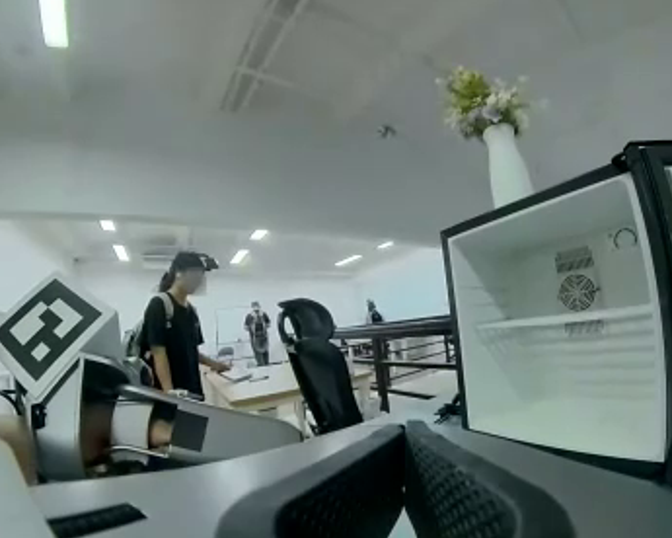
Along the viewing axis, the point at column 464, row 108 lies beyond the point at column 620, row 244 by 19.8 cm.
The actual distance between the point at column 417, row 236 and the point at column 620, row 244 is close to 317.5 cm.
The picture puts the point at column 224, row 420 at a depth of 14.2 cm.
